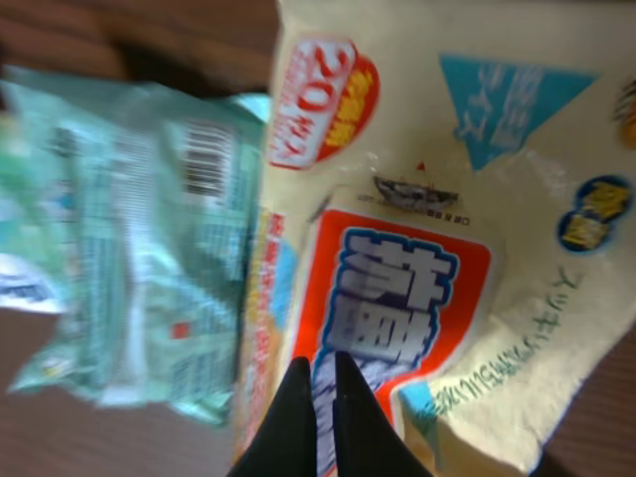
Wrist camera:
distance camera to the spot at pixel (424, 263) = 3.9 in
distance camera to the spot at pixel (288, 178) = 4.6 in
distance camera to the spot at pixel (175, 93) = 5.6 in
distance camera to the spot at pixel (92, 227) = 5.0 in
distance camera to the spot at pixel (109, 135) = 4.9 in
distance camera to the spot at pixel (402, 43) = 4.1 in
